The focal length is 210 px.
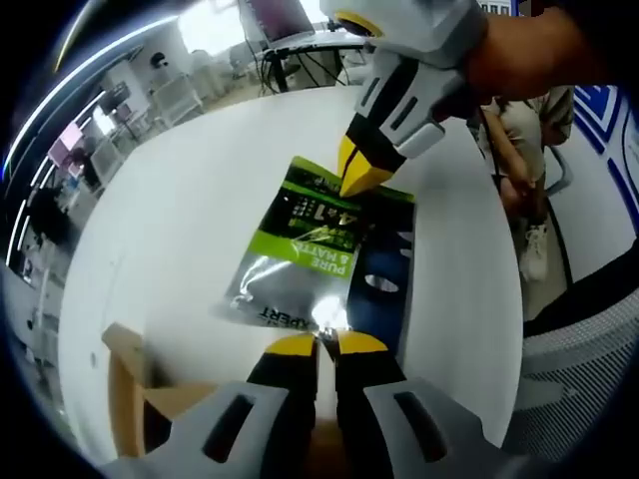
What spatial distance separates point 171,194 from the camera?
28.9 centimetres

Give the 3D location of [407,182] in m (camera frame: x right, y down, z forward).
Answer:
(0.088, -0.061, 0.213)

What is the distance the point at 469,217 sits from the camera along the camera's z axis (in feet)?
0.588

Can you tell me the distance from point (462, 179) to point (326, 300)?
205 millimetres

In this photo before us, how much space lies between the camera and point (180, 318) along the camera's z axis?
174mm

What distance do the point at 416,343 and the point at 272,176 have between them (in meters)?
0.240

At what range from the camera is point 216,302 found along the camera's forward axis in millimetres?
178

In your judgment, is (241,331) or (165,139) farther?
(165,139)

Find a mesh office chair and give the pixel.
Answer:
(589, 369)

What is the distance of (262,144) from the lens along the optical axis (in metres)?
0.299

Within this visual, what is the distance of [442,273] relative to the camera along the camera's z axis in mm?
159

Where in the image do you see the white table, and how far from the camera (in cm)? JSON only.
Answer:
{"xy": [200, 200], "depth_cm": 26.0}

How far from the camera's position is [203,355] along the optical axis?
0.499ft

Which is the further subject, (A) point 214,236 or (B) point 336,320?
(A) point 214,236

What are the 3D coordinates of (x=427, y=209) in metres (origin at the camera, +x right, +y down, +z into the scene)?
(0.100, -0.029, 0.193)

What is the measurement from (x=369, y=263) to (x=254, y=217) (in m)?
0.138

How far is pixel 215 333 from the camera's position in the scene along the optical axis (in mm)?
163

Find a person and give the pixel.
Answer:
(519,130)

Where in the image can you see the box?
(130, 384)

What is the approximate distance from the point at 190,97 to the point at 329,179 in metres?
2.679

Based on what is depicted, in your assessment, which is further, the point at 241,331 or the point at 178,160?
the point at 178,160

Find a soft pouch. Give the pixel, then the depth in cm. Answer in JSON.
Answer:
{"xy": [310, 254], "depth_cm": 15.4}
